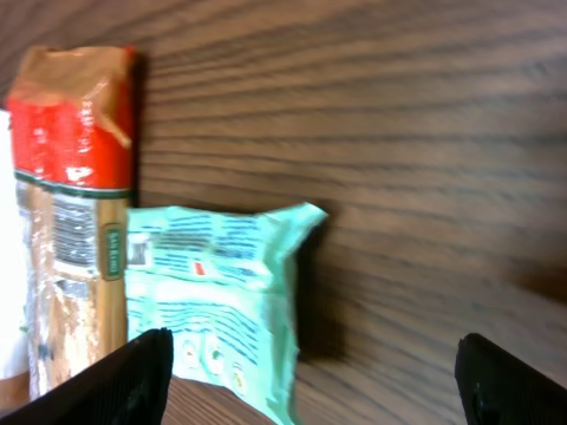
> If the picture were mirrored top-to-bottom, would the barcode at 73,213 then sit nearer the bottom edge than the long pasta pack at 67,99?
No
> Which way would a fan aimed from the mint-green packet at 209,275 at the long pasta pack push the air, left or right as seen by the camera?
Left
> On a centred gripper, which side is a bumper pad against the long pasta pack least needed, left or right?
Right
> Turn the photo upside down with a half-turn. Is the barcode then to the left or right of the mint-green packet at 209,275?
Right
> Would turning the camera right swing it toward or away from the barcode?
Away from
> If you cropped rows off the top of the photo one at a time, which of the barcode or the long pasta pack would disappear first?
The long pasta pack
